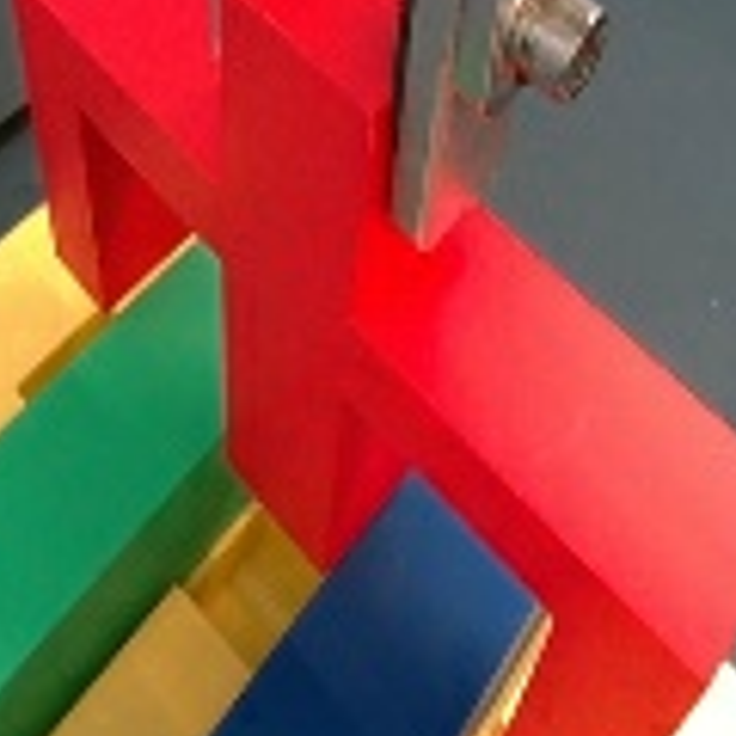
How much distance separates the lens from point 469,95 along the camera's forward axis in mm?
118

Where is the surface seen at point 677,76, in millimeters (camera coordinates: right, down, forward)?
(138, -98, 435)

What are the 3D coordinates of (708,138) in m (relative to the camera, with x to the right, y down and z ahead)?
(0.144, -0.074, 0.417)

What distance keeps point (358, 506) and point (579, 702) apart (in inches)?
2.45

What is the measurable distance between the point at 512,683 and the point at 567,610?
0.082 m

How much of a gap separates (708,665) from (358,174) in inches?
2.67

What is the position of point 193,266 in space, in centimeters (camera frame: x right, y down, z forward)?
(-4.5, -2.0, 24.3)

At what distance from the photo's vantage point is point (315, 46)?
0.130 metres

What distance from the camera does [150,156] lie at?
175 mm

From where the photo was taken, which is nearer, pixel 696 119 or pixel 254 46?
pixel 254 46

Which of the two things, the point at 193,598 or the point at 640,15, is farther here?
the point at 640,15

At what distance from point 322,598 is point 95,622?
0.166 ft

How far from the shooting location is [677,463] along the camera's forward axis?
146mm

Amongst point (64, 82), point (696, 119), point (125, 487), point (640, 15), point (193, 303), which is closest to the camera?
point (64, 82)

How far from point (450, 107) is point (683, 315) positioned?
0.868 ft

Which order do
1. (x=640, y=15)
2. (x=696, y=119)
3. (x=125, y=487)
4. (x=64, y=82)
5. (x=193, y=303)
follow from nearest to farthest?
(x=64, y=82) → (x=125, y=487) → (x=193, y=303) → (x=696, y=119) → (x=640, y=15)

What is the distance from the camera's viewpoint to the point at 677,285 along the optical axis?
0.374 m

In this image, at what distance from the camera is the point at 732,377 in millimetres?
356

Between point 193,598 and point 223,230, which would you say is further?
point 193,598

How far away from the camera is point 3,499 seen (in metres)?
0.207

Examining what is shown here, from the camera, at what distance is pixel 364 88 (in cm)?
12.7

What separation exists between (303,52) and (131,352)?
114mm

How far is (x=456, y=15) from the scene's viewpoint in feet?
0.364
